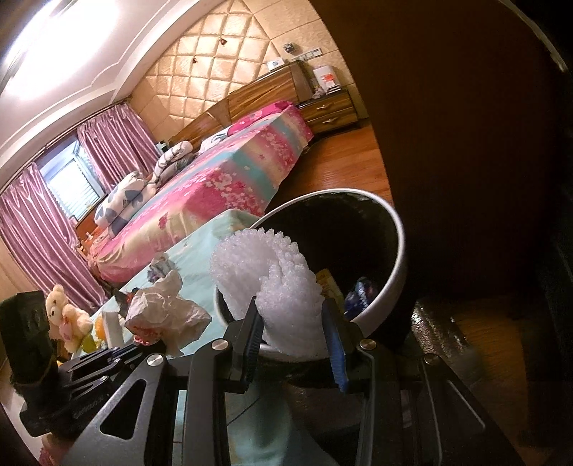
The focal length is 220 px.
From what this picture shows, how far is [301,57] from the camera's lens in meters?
1.659

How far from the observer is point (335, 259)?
0.300 m

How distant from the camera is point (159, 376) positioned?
2.18 inches

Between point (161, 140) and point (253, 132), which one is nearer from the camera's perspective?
point (253, 132)

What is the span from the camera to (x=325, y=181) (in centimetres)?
140.2

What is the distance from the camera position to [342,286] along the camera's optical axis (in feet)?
1.014

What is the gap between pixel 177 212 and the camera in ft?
2.450

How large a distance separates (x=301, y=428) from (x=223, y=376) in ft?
0.403

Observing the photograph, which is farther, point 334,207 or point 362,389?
point 334,207

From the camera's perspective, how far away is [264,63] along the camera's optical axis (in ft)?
5.833

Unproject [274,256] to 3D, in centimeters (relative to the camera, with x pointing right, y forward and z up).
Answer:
(-1.0, 12.3, -0.4)

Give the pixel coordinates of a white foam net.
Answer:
(272, 276)

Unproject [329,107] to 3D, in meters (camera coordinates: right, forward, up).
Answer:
(0.346, 1.790, 1.335)

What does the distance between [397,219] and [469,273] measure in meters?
0.403

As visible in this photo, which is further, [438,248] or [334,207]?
[438,248]

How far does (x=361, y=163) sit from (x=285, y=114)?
0.824 metres

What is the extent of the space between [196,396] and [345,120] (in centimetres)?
225.6

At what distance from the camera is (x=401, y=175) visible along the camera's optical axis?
0.328 m
